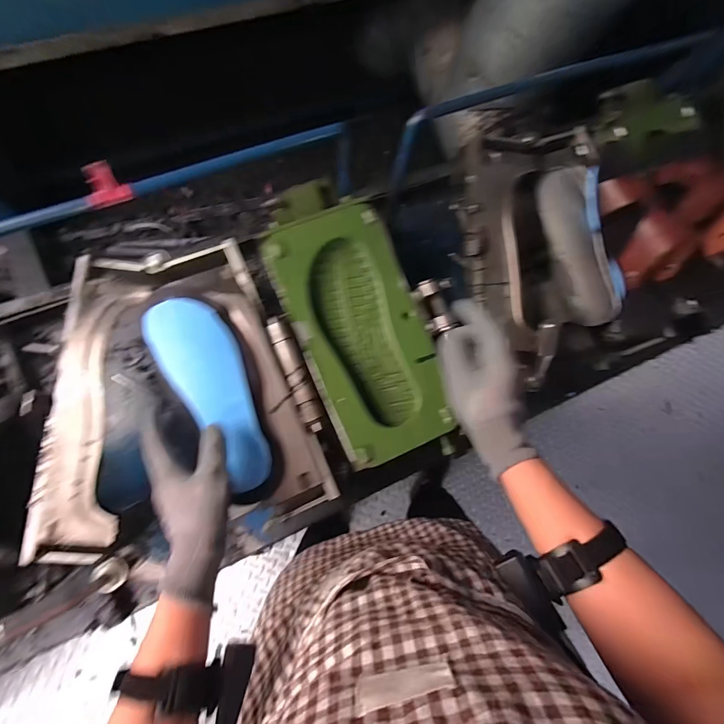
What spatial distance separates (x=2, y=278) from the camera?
3.700 ft

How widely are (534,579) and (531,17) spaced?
1056 mm

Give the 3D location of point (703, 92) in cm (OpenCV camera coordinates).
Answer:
(61.7, -48.8, 68.6)

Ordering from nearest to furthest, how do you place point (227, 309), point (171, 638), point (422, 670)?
point (422, 670), point (171, 638), point (227, 309)

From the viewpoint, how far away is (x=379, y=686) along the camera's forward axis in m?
0.24

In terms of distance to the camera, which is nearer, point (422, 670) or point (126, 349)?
point (422, 670)

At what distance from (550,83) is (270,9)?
0.69m

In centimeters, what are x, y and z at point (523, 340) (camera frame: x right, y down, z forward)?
(23.7, -3.1, 55.8)

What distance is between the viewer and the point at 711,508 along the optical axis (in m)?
2.04

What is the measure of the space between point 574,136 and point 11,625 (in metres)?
0.99

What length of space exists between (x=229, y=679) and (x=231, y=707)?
0.02 meters

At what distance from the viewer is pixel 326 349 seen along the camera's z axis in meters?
0.51

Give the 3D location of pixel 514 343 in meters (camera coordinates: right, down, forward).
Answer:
(0.226, -0.028, 0.564)

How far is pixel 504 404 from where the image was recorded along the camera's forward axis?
1.277 ft

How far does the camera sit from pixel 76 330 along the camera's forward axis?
46.9 cm

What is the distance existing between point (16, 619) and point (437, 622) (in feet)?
1.44

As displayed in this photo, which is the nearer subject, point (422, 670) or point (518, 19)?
point (422, 670)

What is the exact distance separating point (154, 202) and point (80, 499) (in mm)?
1114

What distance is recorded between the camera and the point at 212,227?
52.85 inches

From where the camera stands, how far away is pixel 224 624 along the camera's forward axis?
115.4 centimetres

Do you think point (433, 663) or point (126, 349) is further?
point (126, 349)

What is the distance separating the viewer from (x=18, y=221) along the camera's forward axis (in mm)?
382

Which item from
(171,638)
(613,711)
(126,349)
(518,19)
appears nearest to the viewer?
(613,711)
